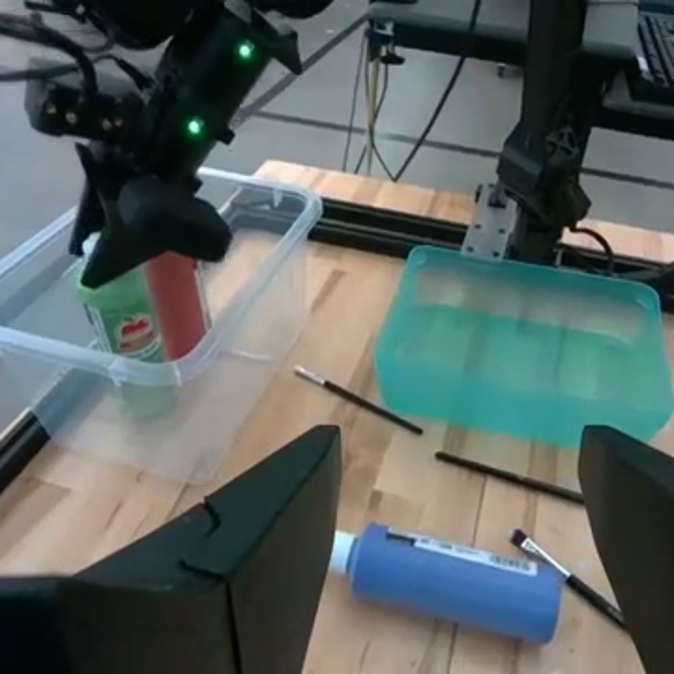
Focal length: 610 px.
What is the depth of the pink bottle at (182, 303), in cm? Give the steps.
Physical span ≈ 3.6 cm
Endpoints: (155, 309), (201, 300)
Span in pixels = √((201 - 155)² + (309 - 300)²) = 47 px
Depth = focal length × physical span / span in pixels = 610 × 3.6 / 47 = 46.7 cm
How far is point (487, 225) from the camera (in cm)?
76.0
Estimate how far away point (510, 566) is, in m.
0.396
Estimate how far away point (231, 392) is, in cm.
47.9
